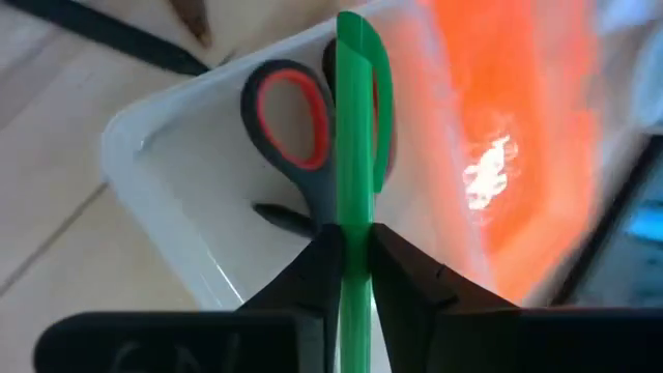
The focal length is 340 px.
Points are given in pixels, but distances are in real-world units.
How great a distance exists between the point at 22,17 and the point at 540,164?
0.302m

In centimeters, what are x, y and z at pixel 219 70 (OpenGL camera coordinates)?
(-4.4, 4.6, -13.5)

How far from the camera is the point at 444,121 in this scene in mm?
192

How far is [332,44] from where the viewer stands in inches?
6.03

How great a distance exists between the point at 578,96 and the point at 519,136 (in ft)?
0.243

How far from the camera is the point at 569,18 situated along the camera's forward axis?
0.236 metres

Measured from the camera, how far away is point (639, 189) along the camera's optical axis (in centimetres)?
33.1

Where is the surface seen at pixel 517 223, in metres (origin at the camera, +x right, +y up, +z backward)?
(0.145, -0.030, -0.258)

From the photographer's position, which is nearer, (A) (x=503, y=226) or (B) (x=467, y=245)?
(B) (x=467, y=245)

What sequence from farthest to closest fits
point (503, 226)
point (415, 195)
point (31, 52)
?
1. point (503, 226)
2. point (415, 195)
3. point (31, 52)

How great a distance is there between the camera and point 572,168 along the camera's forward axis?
0.861ft

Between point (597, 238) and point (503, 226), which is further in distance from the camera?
point (597, 238)

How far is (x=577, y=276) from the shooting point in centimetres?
31.9

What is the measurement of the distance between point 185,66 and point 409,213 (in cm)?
14.3

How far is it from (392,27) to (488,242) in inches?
6.51

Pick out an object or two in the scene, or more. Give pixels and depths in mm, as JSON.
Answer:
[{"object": "green pen", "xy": [353, 155], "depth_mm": 97}]

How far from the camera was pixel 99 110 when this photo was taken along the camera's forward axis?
0.119 metres

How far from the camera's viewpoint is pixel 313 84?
5.87 inches
